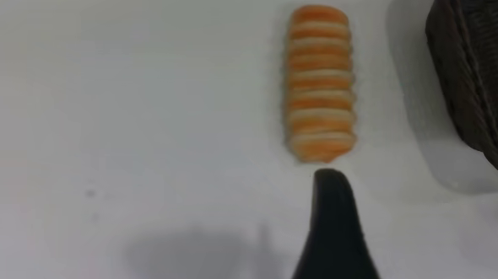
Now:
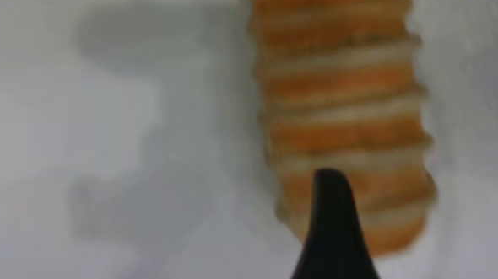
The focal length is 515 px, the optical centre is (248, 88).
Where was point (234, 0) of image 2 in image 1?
[277, 58]
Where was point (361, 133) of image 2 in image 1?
[324, 107]
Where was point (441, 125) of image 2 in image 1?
[370, 127]
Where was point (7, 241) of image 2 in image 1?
[160, 146]
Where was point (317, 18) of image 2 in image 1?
[311, 60]
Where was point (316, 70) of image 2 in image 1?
[308, 80]
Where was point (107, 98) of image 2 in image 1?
[215, 91]
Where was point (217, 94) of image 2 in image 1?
[264, 97]
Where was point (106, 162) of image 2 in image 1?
[210, 118]
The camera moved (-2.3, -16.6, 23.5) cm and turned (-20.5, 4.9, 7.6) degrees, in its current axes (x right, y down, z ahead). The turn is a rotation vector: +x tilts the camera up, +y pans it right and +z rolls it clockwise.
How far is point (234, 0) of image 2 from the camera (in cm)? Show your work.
In image 1: (277, 58)
Lens distortion: small
With the camera's turn undone = (277, 58) rotated by (20.5, -4.9, -7.6) degrees = (215, -140)
Disparity in y = -140 - 0 = -140 px
Pixels from centre = -140 - 88 = -228 px
Depth = (focal length * move down - pixels from centre * move ahead) / disparity = (515 * (-16.6) - (-228) * 23.5) / (-140) = (-8549 - (-5358)) / (-140) = -3191 / (-140) = 22.8 cm
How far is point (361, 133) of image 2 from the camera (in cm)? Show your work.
In image 1: (324, 107)
Lens distortion: small
With the camera's turn undone = (324, 107) rotated by (20.5, -4.9, -7.6) degrees = (271, -90)
Disparity in y = -90 - 133 = -223 px
Pixels from centre = -90 - 88 = -178 px
Depth = (focal length * move down - pixels from centre * move ahead) / disparity = (515 * (-16.6) - (-178) * 23.5) / (-223) = (-8549 - (-4183)) / (-223) = -4366 / (-223) = 19.6 cm
